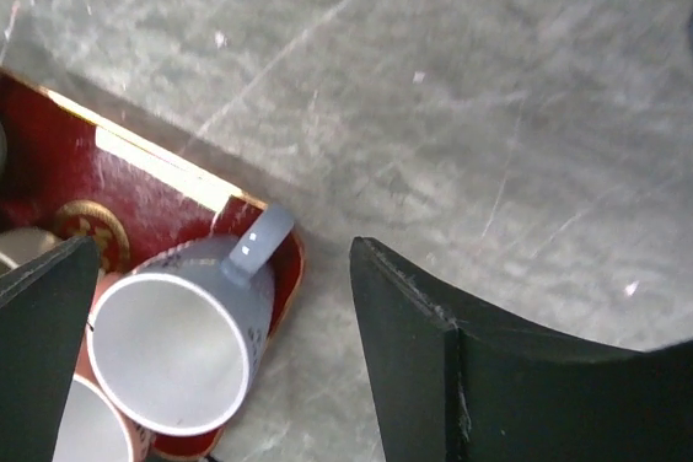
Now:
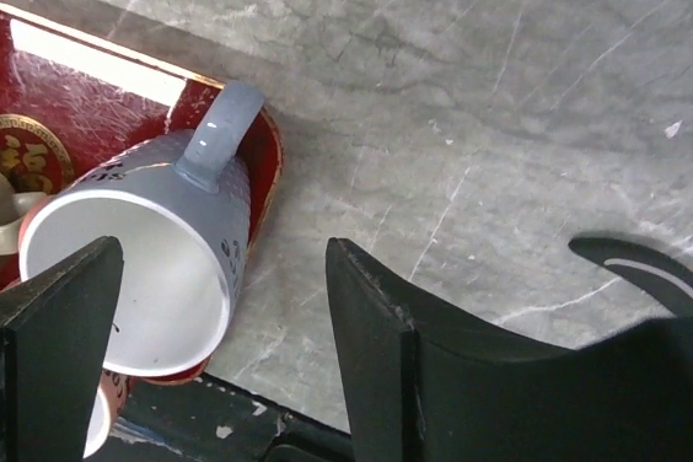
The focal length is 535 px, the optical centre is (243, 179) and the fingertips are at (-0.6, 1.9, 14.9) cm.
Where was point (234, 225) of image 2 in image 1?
[259, 318]
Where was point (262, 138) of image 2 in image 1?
[289, 251]
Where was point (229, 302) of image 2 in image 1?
[247, 379]
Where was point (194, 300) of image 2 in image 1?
[220, 374]
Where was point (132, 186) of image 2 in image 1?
[186, 273]
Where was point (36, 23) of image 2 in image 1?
[120, 136]
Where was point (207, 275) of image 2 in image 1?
[233, 354]
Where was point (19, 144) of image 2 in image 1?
[89, 227]
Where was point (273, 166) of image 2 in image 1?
[295, 275]
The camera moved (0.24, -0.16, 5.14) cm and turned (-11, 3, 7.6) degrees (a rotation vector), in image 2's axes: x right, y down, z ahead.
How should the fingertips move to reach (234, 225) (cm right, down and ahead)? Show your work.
Match in image 1: (259, 318)
Lens distortion: small
With the camera's turn undone = (259, 318) rotated by (11, -3, -7.6) degrees = (242, 211)
Disparity in y = 211 - 225 = -14 px
Pixels from centre = 211 - 179 = 32 px
Depth = (focal length * move down - pixels from centre * move ahead) / disparity = (535 * (-0.16) - 32 * 5.14) / (-14) = (-85.6 - 164.48) / (-14) = -250.08 / (-14) = 17.9 cm
Right of the camera = (x - centre x) * depth / focal length = (234 - 243) * 17.9 / 535 = -0.3 cm
Down from the camera = (y - centre y) * depth / focal length = (225 - 179) * 17.9 / 535 = 1.5 cm
Offset = (right, down, depth) - fingertips = (-0.3, 1.5, 17.9) - (-0.6, 1.9, 14.9) = (0.3, -0.4, 3.0) cm
Would closing now pinch that exact spot? no
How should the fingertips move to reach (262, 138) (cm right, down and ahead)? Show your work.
Match in image 1: (289, 251)
Lens distortion: small
With the camera's turn undone = (289, 251) rotated by (11, -3, -7.6) degrees = (263, 143)
Disparity in y = 143 - 138 = 5 px, too small to triangulate
Depth by eye ~ 22.2 cm
Right of the camera = (x - centre x) * depth / focal length = (262 - 243) * 22.2 / 535 = 0.8 cm
Down from the camera = (y - centre y) * depth / focal length = (138 - 179) * 22.2 / 535 = -1.7 cm
Offset = (right, down, depth) - fingertips = (0.8, -1.7, 22.2) - (-0.6, 1.9, 14.9) = (1.4, -3.6, 7.3) cm
Would closing now pinch that exact spot? no
